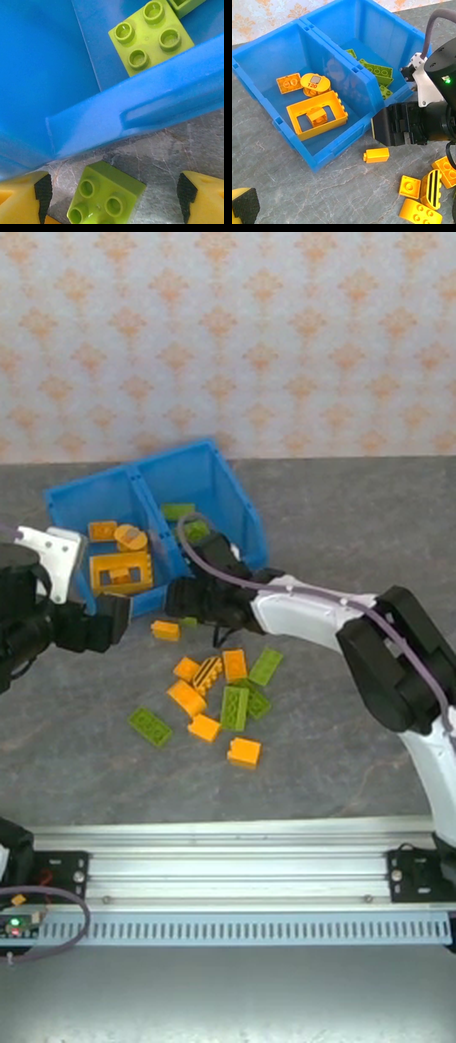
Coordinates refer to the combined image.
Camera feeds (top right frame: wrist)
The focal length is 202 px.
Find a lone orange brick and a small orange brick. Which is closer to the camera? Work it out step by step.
Lone orange brick: at (376, 155), depth ≈ 34.5 cm
Small orange brick: at (288, 83), depth ≈ 41.6 cm
Comparison: 34.5 < 41.6
Answer: lone orange brick
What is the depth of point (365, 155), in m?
0.351
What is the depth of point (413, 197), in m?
0.329
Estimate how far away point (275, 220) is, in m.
0.322
